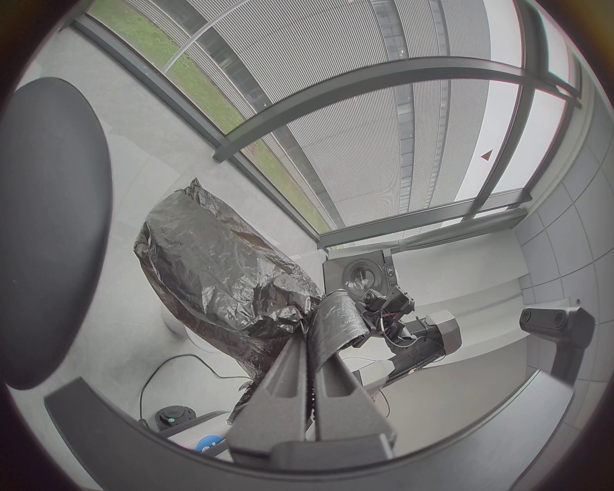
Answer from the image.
**Question:** What's the range from the camera to pixel (291, 158)?
[A] 94.6cm [B] 166.1cm [C] 53.9cm
**Answer:** A

**Question:** Is pixel (334, 222) farther from the camera than pixel (231, 121)?
[A] No [B] Yes
**Answer:** B

**Question:** So how far away from us is pixel (401, 206) in this picture?
[A] 95.0cm [B] 149.2cm [C] 60.5cm
**Answer:** B

**Question:** Is it pixel (169, 163) or pixel (389, 117) that's closer to the camera?
[A] pixel (169, 163) [B] pixel (389, 117)
**Answer:** A

**Question:** How far does pixel (325, 118) lie from the point of view of this shot?
[A] 37.5cm [B] 72.1cm
**Answer:** B

**Question:** Checking: how far is pixel (169, 163) from pixel (325, 118)?
[A] 107.4cm [B] 75.2cm
**Answer:** B

**Question:** How far from pixel (401, 206) is pixel (389, 117)?
[A] 139.0cm [B] 98.2cm [C] 196.7cm
**Answer:** B

**Question:** How far do you reckon pixel (291, 158) is from pixel (334, 222)?
[A] 89.1cm [B] 220.5cm [C] 140.2cm [D] 56.7cm
**Answer:** A

